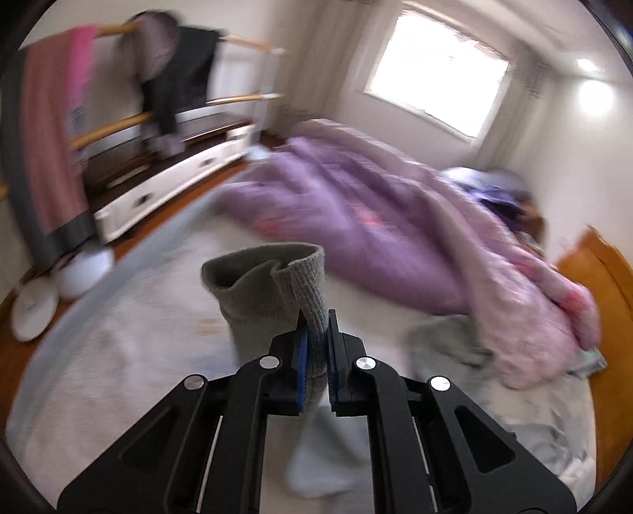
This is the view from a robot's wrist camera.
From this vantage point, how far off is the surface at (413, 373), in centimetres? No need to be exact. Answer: 40 cm
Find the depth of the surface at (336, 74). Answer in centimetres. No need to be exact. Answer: 206 cm
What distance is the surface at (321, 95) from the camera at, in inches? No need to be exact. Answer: 89 in
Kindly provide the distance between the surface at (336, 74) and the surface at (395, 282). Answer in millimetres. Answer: 2512 mm
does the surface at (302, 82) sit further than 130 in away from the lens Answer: No
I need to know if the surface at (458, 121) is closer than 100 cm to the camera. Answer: No
